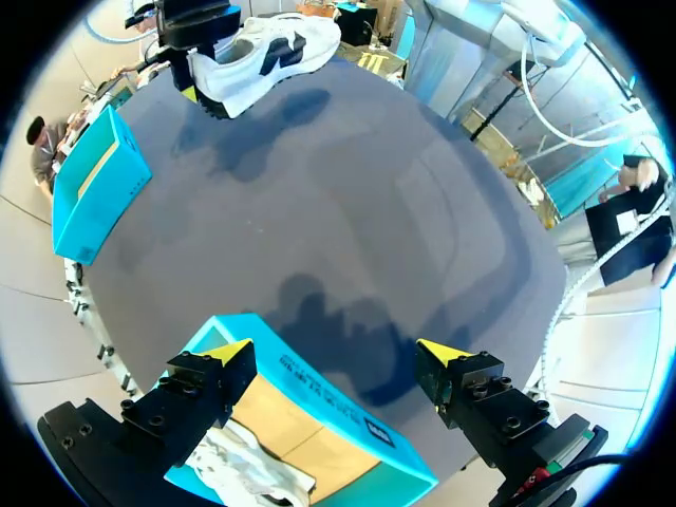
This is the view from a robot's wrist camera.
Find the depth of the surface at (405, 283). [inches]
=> 14.3
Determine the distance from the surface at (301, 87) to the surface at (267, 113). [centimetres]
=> 13.1
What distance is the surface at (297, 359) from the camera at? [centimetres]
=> 29.9
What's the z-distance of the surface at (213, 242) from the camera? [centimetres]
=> 34.9
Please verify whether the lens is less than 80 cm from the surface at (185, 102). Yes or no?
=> yes
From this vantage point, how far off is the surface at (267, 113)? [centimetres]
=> 41.9
